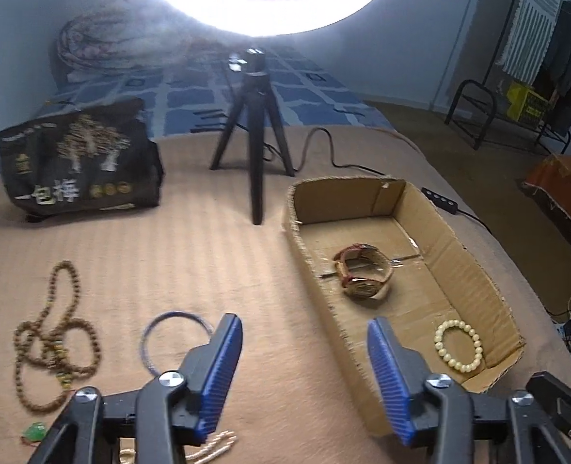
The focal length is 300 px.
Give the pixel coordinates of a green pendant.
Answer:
(33, 433)

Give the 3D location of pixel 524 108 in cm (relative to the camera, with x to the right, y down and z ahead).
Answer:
(163.1, -89.0, 144.6)

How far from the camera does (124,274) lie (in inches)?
11.19

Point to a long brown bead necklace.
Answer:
(52, 338)

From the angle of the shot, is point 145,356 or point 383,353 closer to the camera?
point 383,353

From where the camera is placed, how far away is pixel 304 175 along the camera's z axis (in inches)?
17.66

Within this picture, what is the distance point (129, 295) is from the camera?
0.268 metres

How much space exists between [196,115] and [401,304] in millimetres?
549

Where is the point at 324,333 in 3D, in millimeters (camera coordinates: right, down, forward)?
(36, 94, 266)

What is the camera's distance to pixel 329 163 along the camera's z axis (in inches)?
18.97

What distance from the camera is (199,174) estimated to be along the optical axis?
421 mm

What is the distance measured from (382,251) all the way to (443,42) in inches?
78.09

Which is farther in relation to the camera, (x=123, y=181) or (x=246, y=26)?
(x=123, y=181)

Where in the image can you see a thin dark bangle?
(176, 341)

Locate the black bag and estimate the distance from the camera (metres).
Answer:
(79, 164), 0.293 metres

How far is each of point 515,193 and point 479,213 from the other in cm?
46.5

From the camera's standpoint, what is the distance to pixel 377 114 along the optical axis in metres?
0.717

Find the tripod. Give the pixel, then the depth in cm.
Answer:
(253, 154), 33.9 cm

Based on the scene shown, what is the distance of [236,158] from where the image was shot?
1.511 ft

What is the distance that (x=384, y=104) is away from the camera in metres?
1.769

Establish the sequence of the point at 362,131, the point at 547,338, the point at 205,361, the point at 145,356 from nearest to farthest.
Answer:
1. the point at 205,361
2. the point at 145,356
3. the point at 547,338
4. the point at 362,131

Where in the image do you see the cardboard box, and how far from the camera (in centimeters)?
(467, 256), 28.1 centimeters

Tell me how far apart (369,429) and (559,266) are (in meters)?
1.303
